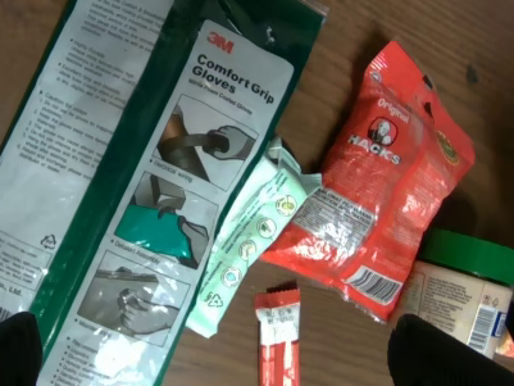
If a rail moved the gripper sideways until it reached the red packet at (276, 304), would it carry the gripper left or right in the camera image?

right

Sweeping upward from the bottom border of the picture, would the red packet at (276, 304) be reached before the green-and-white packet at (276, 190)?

yes

